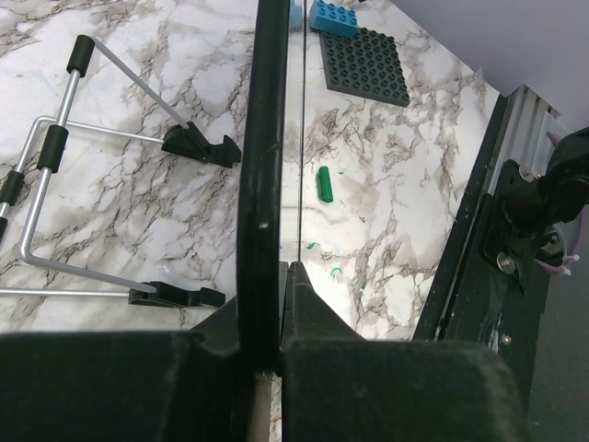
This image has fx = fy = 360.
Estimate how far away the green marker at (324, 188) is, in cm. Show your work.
Physical span ≈ 4.2 cm
Edges: (321, 166), (326, 202)
Span in pixels = √((326 − 321)² + (202 − 166)²) = 36 px
Depth = focal length × physical span / span in pixels = 360 × 4.2 / 36 = 42.0 cm
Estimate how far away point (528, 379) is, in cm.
40.9
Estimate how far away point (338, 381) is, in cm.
3.2
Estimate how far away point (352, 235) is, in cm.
39.6
